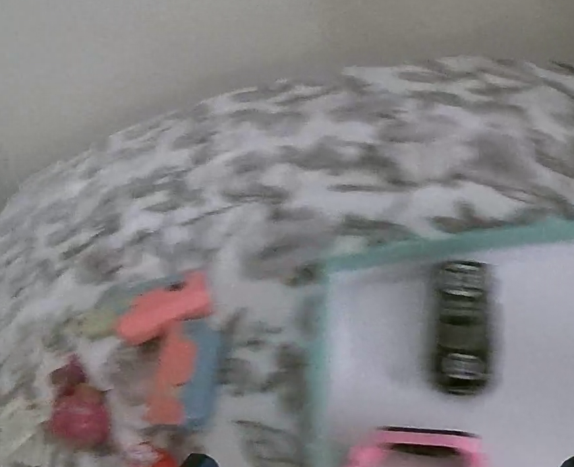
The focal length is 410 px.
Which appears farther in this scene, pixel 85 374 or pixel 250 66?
pixel 250 66

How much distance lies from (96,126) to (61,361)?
19.61 inches

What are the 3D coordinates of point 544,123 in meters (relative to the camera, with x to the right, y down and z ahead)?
(0.209, -0.109, 0.293)

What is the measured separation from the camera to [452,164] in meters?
0.284

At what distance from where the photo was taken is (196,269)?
1.033ft

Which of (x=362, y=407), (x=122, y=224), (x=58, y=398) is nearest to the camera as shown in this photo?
(x=362, y=407)

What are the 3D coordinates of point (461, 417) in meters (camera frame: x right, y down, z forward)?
(0.082, 0.086, 0.165)

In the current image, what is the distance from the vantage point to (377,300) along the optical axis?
0.229m

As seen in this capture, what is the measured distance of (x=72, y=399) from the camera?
234mm

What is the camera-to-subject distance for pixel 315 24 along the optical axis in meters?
0.476

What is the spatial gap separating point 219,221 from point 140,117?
42.1 cm

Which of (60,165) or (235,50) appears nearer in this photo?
(235,50)

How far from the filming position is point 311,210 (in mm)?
292

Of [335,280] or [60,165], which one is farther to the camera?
[60,165]

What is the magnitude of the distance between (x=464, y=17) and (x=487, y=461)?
0.470m

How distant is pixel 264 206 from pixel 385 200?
0.298 ft

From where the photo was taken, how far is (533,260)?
0.203m

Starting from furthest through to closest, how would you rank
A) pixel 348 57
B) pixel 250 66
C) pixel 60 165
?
pixel 60 165
pixel 250 66
pixel 348 57

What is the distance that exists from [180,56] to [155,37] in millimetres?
53

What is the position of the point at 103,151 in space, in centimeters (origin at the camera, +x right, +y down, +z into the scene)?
(-30.4, -14.9, 61.7)

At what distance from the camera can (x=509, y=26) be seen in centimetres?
39.5

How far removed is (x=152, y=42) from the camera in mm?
547

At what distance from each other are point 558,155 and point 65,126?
0.787 metres
